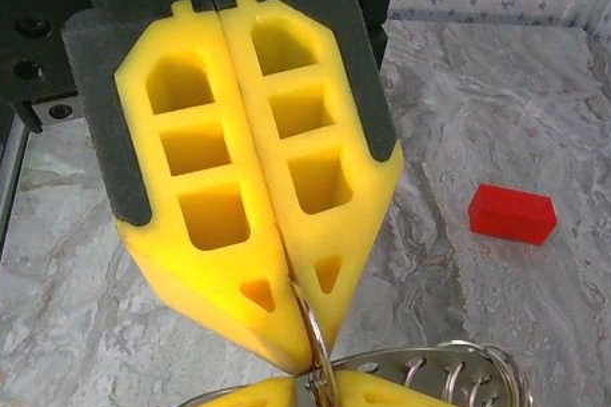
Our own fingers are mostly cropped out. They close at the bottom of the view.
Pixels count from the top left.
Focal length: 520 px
1. Are my fingertips within 6in of the red block?
No
